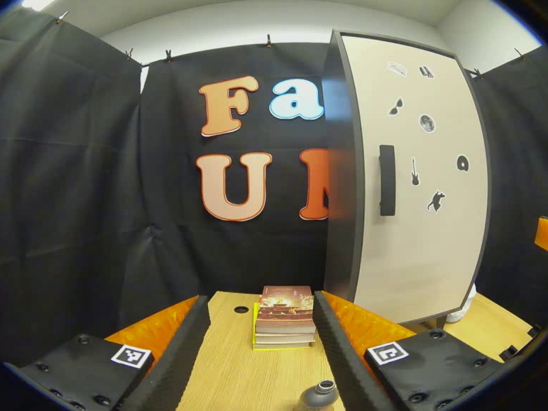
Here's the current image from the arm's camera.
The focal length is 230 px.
Input: Please give distance of the tall beige cabinet at (422, 178) from the dark vertical handle at (387, 179). Use a full sentence.
Output: The dark vertical handle at (387, 179) lies at a distance from the tall beige cabinet at (422, 178) of about 4.3 inches.
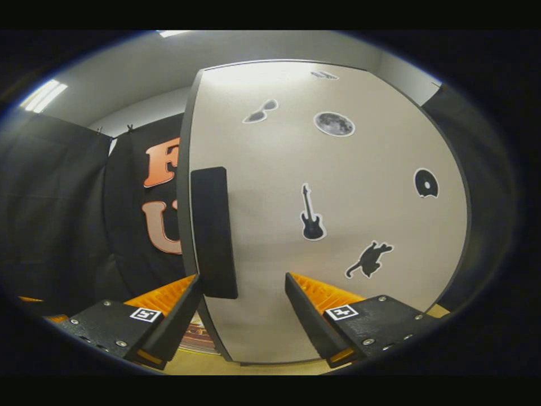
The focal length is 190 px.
Input: Please give distance of the surface at (133, 272) from the surface at (173, 83). Use a full sentence.
Output: The surface at (173, 83) lies at a distance from the surface at (133, 272) of about 87.8 inches.
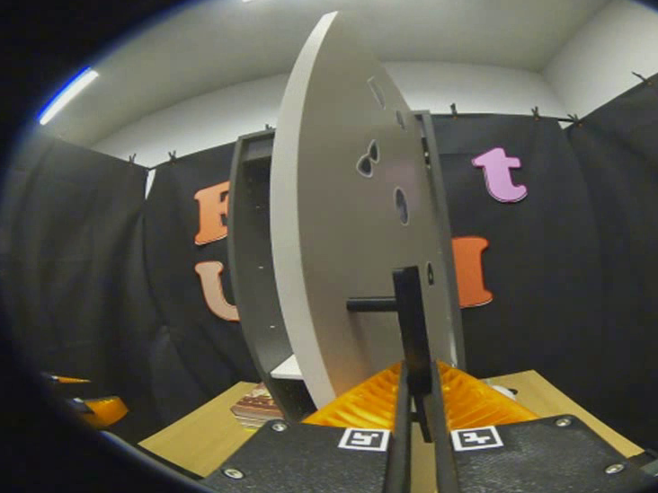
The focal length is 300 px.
Input: Please give distance of the surface at (509, 405) from the surface at (237, 83). Use a full sentence.
Output: The surface at (237, 83) lies at a distance from the surface at (509, 405) of about 105.1 inches.
